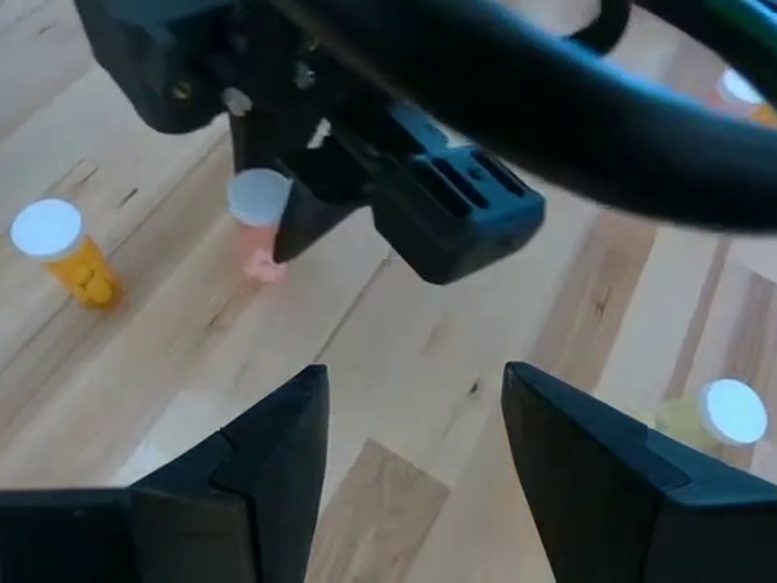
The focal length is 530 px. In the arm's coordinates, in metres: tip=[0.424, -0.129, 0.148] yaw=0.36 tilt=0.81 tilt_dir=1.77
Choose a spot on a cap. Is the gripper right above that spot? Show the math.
Cap: at (735, 415)
Going straight down, the gripper lands at: (340, 476)
Error right in the picture ≈ 0.155 m
Error up in the picture ≈ 0.017 m
Picture right, in the arm's axes = (cos(yaw), sin(yaw)) = (cos(0.36), sin(0.36)) = (0.936, 0.352)
Picture up, in the arm's axes = (-sin(yaw), cos(yaw)) = (-0.352, 0.936)
Move = error right × picture right + error up × picture up = 0.155 × (0.936, 0.352) + 0.017 × (-0.352, 0.936) = (0.139, 0.070) m
New position = tip + move = (0.424, -0.129) + (0.139, 0.070) = (0.563, -0.059) m
Length of the move = √(0.139² + 0.070²) = 0.156 m
Lined up (within 0.02 m)? 0.156 ≥ 0.02, so no
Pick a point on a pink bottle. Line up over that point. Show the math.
Pink bottle: at (259, 187)
Going straight down, the gripper lands at: (340, 476)
Error right in the picture ≈ -0.043 m
Error up in the picture ≈ 0.106 m
Picture right, in the arm's axes = (cos(yaw), sin(yaw)) = (cos(0.36), sin(0.36)) = (0.936, 0.352)
Picture up, in the arm's axes = (-sin(yaw), cos(yaw)) = (-0.352, 0.936)
Move = error right × picture right + error up × picture up = -0.043 × (0.936, 0.352) + 0.106 × (-0.352, 0.936) = (-0.078, 0.084) m
New position = tip + move = (0.424, -0.129) + (-0.078, 0.084) = (0.346, -0.045) m
Length of the move = √((-0.078)² + 0.084²) = 0.115 m
Lined up to begin with (within 0.02 m)? 0.115 ≥ 0.02, so no
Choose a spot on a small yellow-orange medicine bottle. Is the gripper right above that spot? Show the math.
Small yellow-orange medicine bottle: at (50, 237)
Going straight down, the gripper lands at: (340, 476)
Error right in the picture ≈ -0.126 m
Error up in the picture ≈ 0.084 m
Picture right, in the arm's axes = (cos(yaw), sin(yaw)) = (cos(0.36), sin(0.36)) = (0.936, 0.352)
Picture up, in the arm's axes = (-sin(yaw), cos(yaw)) = (-0.352, 0.936)
Move = error right × picture right + error up × picture up = -0.126 × (0.936, 0.352) + 0.084 × (-0.352, 0.936) = (-0.148, 0.034) m
New position = tip + move = (0.424, -0.129) + (-0.148, 0.034) = (0.276, -0.095) m
Length of the move = √((-0.148)² + 0.034²) = 0.152 m
Lined up (within 0.02 m)? 0.152 ≥ 0.02, so no
